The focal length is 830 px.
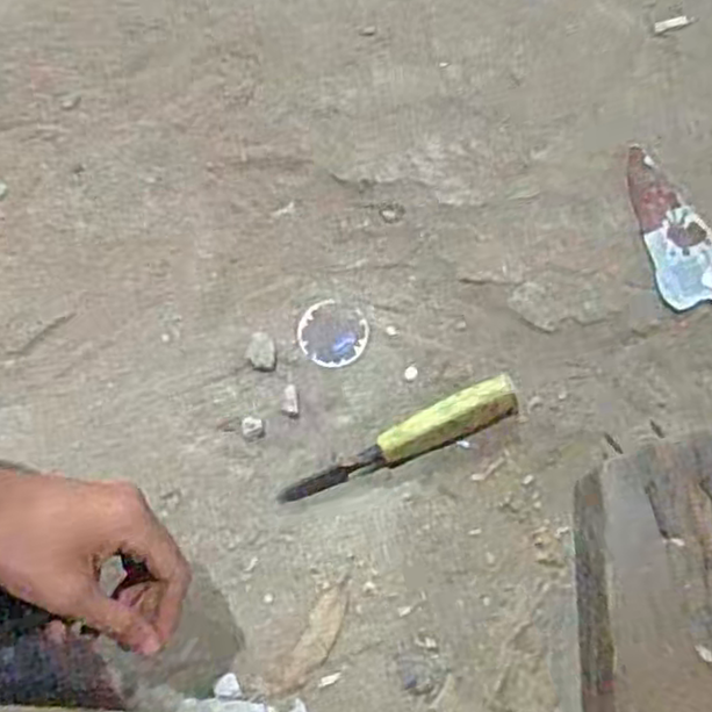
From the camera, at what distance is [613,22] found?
72.2cm

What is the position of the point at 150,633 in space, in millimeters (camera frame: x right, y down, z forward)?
(-112, 151, 443)

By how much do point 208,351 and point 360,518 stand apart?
0.171 m

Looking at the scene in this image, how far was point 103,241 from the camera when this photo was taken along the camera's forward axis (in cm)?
65.6

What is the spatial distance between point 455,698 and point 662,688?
130 mm

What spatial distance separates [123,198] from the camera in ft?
2.187

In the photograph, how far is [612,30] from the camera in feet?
2.358

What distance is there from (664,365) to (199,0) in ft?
1.606

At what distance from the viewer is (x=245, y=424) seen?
2.003 ft

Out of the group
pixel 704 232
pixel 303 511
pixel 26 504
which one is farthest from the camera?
pixel 704 232

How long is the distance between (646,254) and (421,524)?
0.887 ft

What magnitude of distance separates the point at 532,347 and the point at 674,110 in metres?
0.237

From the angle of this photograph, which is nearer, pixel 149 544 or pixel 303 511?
pixel 149 544

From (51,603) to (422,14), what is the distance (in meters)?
0.551

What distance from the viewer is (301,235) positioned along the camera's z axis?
25.93 inches

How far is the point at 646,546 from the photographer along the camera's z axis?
1.687 ft

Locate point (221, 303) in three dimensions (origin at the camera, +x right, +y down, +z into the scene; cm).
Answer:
(-10.5, -4.1, 64.3)

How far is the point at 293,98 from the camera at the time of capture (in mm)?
689

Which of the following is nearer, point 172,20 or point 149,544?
point 149,544

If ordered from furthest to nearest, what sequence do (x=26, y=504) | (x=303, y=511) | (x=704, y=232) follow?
(x=704, y=232)
(x=303, y=511)
(x=26, y=504)

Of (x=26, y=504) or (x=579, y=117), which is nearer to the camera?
(x=26, y=504)

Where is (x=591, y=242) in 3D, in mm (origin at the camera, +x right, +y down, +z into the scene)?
(182, -88, 649)

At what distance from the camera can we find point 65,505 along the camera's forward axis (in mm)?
430
